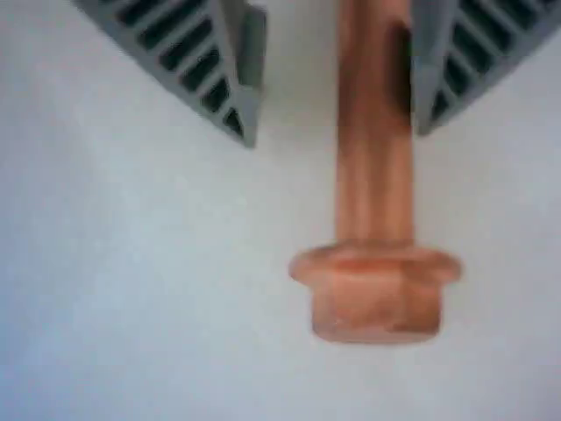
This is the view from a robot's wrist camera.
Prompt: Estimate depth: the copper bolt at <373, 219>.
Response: approx. 81mm

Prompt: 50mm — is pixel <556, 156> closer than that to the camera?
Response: no

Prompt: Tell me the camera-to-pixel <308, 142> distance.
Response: approx. 105mm

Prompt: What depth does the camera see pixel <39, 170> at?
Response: approx. 112mm

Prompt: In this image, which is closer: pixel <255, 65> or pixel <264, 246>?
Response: pixel <255, 65>

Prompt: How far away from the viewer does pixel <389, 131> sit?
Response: approx. 84mm

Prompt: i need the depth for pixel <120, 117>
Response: approx. 107mm

